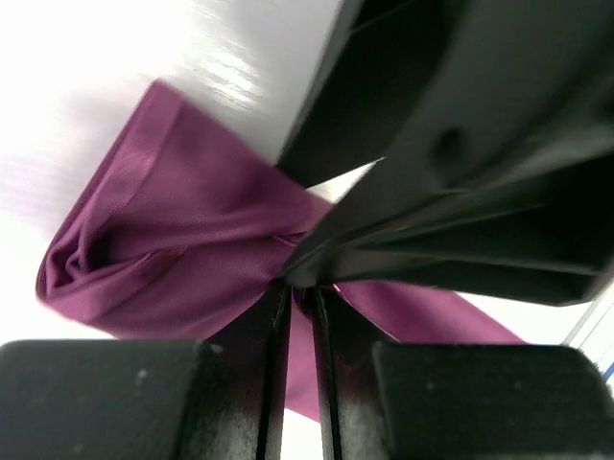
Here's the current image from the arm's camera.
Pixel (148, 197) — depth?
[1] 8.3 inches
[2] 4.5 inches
[2]
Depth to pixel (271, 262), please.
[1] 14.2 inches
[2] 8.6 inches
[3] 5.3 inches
[3]
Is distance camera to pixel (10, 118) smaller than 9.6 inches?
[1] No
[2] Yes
[2]
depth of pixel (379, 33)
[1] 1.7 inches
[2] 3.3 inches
[2]
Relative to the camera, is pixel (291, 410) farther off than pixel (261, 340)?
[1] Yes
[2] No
[1]
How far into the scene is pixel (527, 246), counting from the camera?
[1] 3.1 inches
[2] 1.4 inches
[1]
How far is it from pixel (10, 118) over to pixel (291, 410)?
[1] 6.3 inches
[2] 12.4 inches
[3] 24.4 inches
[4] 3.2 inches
[1]
